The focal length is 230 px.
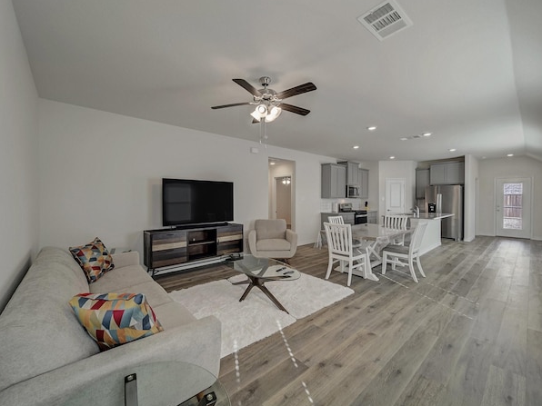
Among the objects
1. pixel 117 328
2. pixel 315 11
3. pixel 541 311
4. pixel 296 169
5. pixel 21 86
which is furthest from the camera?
pixel 296 169

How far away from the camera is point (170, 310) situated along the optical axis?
190cm

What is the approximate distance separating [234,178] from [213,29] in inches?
134

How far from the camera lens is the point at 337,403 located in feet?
5.18

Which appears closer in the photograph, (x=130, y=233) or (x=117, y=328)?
(x=117, y=328)

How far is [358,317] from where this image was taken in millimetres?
2672

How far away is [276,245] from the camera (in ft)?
14.6

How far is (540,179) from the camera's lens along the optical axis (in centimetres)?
722

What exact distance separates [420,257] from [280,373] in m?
4.79

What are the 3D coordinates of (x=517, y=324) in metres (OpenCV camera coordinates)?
(2.63, 1.29, 2.56)

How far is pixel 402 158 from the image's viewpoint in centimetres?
763

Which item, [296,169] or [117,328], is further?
[296,169]

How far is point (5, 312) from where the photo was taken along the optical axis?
106cm

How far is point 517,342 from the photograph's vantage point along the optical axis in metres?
2.24

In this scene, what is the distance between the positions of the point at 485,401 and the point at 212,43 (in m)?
3.31

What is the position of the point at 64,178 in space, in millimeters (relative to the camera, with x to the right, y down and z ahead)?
(-2901, -348, 3245)

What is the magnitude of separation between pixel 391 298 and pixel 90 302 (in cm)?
330

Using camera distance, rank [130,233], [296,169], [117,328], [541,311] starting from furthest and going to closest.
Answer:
1. [296,169]
2. [130,233]
3. [541,311]
4. [117,328]

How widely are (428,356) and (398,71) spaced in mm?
2664

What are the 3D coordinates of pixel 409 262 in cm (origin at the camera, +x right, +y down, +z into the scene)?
(224, 97, 384)

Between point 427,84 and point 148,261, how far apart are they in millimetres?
4470

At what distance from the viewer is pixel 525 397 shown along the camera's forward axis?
5.39 feet
